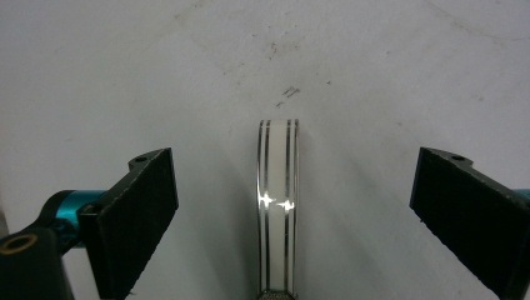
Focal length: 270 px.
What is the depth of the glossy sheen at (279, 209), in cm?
10.7
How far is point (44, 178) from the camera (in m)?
0.150
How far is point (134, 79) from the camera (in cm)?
16.7
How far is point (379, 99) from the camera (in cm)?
14.0
